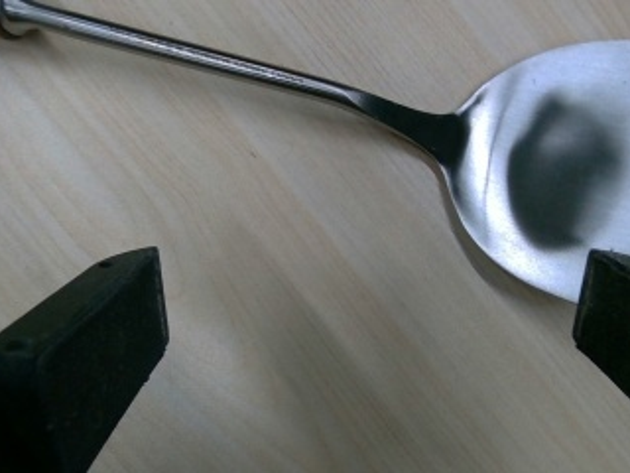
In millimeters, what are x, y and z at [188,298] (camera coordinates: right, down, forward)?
(-40, 20, 138)

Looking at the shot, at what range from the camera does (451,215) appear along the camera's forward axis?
0.463 feet

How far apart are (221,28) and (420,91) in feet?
0.222

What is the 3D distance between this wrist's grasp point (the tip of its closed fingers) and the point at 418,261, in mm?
35

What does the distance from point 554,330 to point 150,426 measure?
0.450ft

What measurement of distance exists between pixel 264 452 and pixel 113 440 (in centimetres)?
4.8

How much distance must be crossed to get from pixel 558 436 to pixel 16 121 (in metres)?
0.204

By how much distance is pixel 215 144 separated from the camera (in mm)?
138

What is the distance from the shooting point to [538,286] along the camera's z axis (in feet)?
0.454

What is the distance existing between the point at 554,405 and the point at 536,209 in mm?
67

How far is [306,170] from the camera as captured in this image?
0.139 meters

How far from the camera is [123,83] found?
0.449 ft

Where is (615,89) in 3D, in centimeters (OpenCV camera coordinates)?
(10.1, -4.9, 13.8)

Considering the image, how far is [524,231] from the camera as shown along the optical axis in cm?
13.8

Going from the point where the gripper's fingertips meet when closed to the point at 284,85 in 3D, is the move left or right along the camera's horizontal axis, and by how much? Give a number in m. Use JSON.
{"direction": "left", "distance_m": 0.022}

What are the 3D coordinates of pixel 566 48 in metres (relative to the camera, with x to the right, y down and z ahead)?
(0.084, -0.063, 0.139)

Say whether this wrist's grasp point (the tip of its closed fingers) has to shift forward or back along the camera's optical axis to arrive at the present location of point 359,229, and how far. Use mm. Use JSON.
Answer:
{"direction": "forward", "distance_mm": 28}

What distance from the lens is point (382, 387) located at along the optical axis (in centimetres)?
14.0

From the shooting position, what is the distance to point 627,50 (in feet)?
0.451

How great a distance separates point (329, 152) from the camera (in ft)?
0.458

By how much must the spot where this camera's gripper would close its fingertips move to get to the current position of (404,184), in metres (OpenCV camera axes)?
(0.016, -0.024, 0.028)

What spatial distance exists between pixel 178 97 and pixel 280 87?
0.112ft
